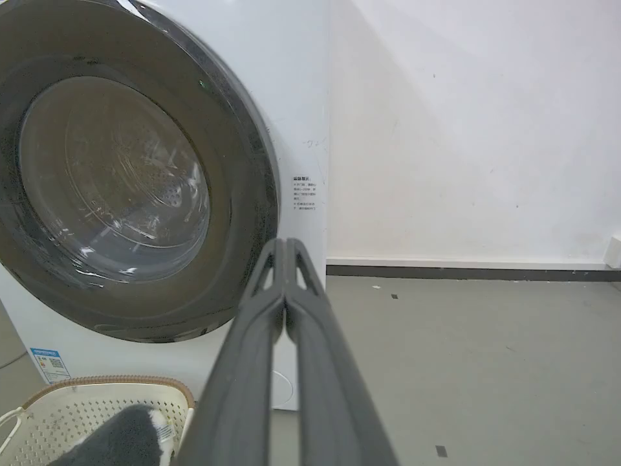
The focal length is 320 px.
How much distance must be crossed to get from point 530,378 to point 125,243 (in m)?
0.88

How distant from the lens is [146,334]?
497 millimetres

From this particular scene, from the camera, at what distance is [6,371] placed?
70.6 centimetres

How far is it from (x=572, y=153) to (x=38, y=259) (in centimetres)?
123.7

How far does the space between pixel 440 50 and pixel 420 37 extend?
0.195ft

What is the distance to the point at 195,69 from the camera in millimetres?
320

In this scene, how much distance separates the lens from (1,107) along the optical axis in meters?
0.37

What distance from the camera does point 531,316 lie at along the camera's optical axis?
0.91 m

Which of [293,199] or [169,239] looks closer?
[293,199]

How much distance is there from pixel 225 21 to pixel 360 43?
0.55 metres

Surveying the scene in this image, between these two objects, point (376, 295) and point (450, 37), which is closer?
point (450, 37)

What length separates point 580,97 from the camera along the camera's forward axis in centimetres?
82.4

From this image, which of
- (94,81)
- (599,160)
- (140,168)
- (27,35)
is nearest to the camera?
(27,35)

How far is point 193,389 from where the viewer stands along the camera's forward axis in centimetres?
60.9

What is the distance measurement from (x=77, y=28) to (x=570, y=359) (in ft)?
3.62

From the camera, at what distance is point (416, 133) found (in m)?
0.88

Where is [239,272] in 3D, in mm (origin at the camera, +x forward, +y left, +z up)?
(432, 99, -54)

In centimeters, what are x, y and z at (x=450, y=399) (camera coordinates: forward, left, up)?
(68.3, -29.0, -34.7)

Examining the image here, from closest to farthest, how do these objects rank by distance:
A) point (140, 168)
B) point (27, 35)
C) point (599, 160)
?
point (27, 35), point (140, 168), point (599, 160)

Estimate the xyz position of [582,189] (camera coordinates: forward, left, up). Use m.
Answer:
(0.927, -0.752, 0.121)

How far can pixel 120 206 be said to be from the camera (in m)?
0.50

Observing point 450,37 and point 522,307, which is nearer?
point 450,37

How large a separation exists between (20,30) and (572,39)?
3.519 ft
